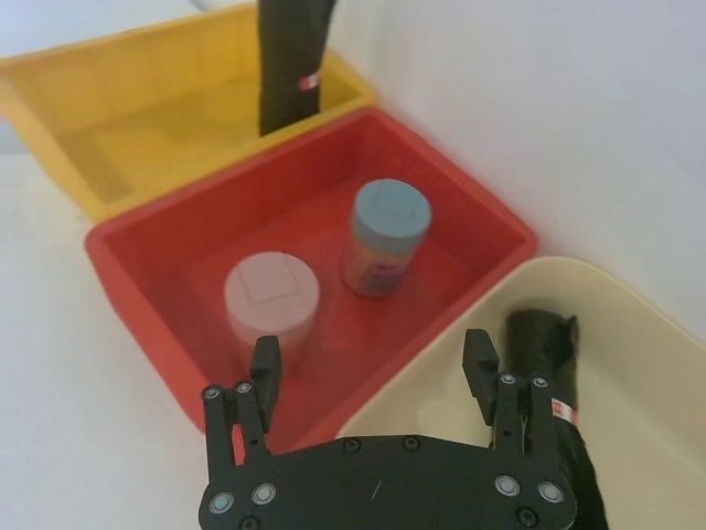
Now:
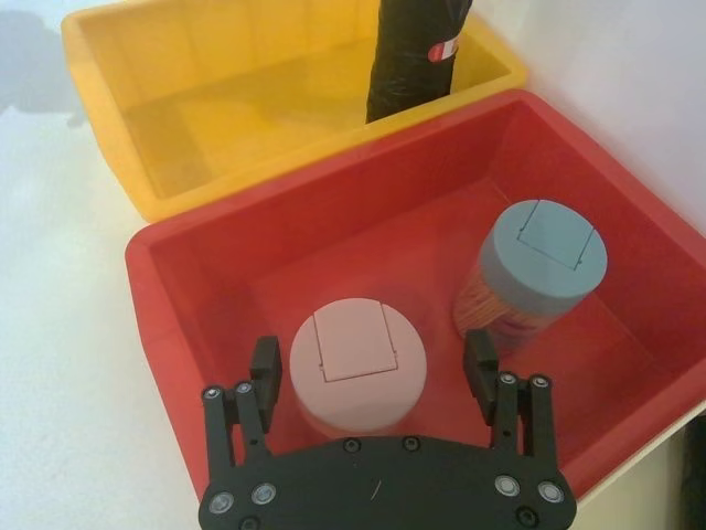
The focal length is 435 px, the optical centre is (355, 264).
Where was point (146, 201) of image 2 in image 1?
[92, 206]
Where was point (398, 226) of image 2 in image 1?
[294, 216]
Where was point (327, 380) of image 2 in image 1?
[252, 303]
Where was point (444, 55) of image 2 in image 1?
[310, 85]
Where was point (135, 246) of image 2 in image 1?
[92, 240]
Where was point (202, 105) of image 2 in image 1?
[114, 134]
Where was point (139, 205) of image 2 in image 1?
[86, 210]
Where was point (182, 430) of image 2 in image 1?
[153, 355]
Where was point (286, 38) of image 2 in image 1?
[183, 75]
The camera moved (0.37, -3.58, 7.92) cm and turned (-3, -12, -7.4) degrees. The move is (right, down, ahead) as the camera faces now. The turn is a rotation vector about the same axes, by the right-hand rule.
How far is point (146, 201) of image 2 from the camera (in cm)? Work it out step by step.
Match in image 1: (92, 206)
Lens distortion: small
Without the rotation = (92, 206) rotated by (3, 12, 7.4) degrees = (212, 164)
Parallax in x = 212 - 146 = 66 px
Pixels from centre = 212 - 355 = -143 px
Depth = (focal length · move right - pixels from centre · move ahead) / parallax = (435 · 0.37 - (-143) · 7.92) / 66 = (160.95 - (-1132.56)) / 66 = 1293.51 / 66 = 19.6 cm
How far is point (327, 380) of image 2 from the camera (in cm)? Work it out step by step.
Match in image 1: (252, 303)
Lens distortion: small
Without the rotation = (252, 303) rotated by (3, 12, 7.4) degrees = (342, 272)
Parallax in y = 272 - 380 = -108 px
Pixels from centre = 272 - 264 = 8 px
Depth = (focal length · move down - pixels from centre · move ahead) / parallax = (435 · (-3.58) - 8 · 7.92) / (-108) = (-1557.3 - 63.36) / (-108) = -1620.66 / (-108) = 15.0 cm
